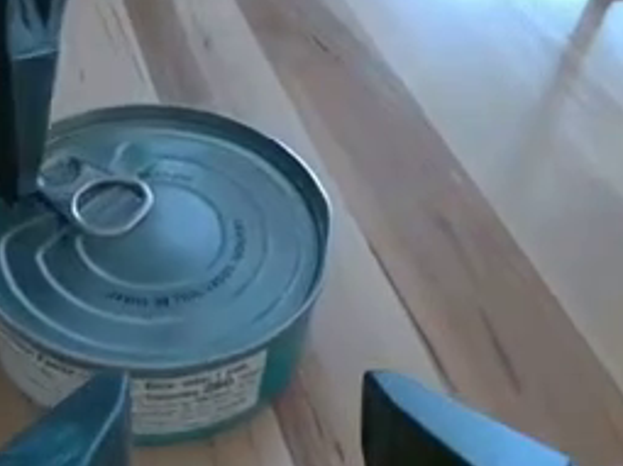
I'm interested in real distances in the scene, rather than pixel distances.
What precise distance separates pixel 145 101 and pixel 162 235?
0.327 feet

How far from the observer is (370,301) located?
0.220 metres

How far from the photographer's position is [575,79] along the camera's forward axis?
312 mm

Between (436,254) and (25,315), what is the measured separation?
0.396 ft

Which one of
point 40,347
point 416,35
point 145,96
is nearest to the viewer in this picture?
point 40,347

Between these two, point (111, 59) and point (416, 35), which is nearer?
point (111, 59)

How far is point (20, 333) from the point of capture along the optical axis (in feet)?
0.525

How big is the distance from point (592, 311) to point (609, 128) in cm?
8.8

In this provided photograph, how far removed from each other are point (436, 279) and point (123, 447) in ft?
0.503

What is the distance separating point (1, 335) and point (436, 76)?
19.0 cm

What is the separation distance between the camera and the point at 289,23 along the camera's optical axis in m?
0.313

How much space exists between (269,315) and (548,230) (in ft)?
0.371

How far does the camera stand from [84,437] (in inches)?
3.11

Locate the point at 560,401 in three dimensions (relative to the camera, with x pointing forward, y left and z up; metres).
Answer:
(0.207, -0.060, -0.042)

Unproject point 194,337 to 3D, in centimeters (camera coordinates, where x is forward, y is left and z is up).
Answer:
(16.5, 2.5, -2.2)

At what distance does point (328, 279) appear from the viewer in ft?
0.732

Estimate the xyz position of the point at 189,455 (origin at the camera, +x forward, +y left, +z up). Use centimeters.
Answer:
(17.8, 2.8, -5.1)

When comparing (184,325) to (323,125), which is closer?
(184,325)

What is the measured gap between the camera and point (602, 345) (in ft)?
0.727

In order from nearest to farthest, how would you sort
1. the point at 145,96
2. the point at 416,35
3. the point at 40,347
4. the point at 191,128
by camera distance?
the point at 40,347
the point at 191,128
the point at 145,96
the point at 416,35

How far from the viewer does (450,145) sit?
273mm

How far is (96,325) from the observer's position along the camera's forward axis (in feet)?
0.537

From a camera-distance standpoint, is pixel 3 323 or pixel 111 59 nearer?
pixel 3 323
